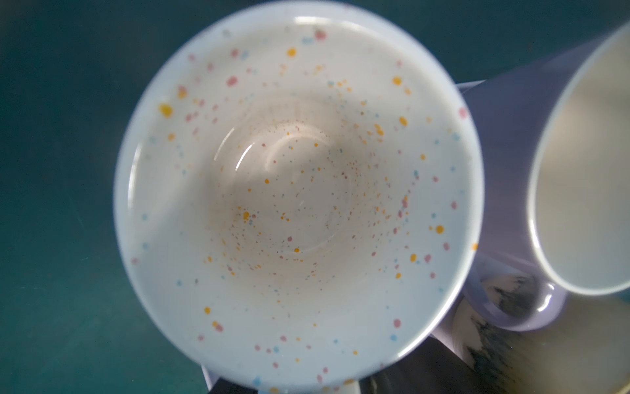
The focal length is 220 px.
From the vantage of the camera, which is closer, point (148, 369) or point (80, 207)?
point (80, 207)

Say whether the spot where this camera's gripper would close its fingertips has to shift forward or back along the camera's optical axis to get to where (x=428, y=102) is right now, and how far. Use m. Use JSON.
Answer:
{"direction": "back", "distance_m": 0.042}

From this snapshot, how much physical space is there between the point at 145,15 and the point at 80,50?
0.037m

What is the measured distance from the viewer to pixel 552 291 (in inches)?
3.88

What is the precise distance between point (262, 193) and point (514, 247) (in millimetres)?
114

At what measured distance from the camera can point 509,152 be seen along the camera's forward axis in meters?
0.075

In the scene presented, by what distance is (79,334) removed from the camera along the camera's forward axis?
0.478 feet

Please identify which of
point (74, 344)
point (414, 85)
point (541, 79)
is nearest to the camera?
point (414, 85)

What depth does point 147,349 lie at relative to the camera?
0.507 feet

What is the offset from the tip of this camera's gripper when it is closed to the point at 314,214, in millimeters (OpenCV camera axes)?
(3, -50, 41)

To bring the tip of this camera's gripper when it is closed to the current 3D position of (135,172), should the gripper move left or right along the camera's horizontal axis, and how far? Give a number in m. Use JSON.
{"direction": "left", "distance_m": 0.038}

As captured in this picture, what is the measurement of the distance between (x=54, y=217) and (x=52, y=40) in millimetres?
88

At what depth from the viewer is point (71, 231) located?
0.132 m

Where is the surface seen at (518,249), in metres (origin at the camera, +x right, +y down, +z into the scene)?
(0.071, 0.011, 0.075)

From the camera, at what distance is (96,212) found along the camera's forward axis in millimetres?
132

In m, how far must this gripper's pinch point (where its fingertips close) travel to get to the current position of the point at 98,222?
0.142

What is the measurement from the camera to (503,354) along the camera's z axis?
0.131 meters

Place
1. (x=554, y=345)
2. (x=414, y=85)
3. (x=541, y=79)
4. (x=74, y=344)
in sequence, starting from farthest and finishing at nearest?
(x=74, y=344) > (x=554, y=345) > (x=541, y=79) > (x=414, y=85)

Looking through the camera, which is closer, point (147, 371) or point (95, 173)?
point (95, 173)

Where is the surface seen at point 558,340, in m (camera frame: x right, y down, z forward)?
(0.134, 0.063, 0.118)

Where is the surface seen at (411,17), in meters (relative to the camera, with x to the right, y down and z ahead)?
(0.061, -0.112, 0.134)

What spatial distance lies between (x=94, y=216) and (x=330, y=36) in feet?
0.535

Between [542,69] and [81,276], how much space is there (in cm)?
24.7

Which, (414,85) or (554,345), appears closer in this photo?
(414,85)

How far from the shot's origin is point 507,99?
0.082m

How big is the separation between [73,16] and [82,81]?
2.8cm

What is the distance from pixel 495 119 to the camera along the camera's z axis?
0.271 feet
